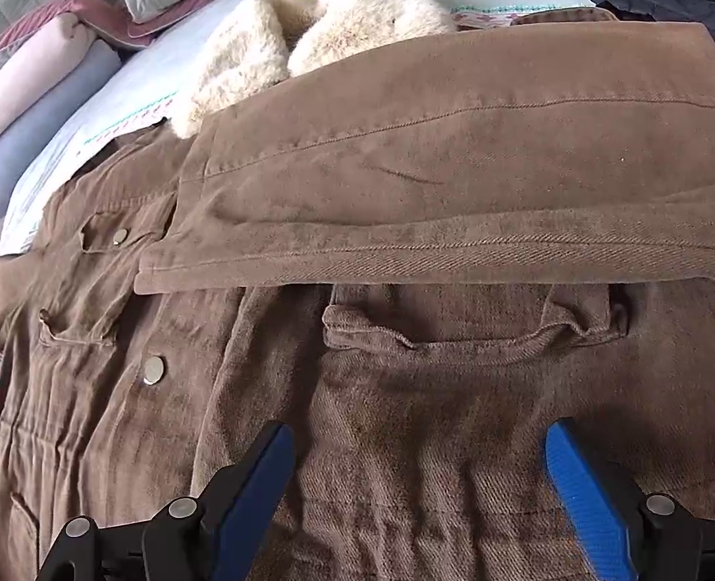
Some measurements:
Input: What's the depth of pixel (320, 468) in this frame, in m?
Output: 0.128
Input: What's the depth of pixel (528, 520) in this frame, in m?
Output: 0.095
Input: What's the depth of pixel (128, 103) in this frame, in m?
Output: 0.603
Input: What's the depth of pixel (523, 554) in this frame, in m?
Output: 0.090
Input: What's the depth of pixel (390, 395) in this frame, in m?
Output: 0.136
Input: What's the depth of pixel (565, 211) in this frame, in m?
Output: 0.132
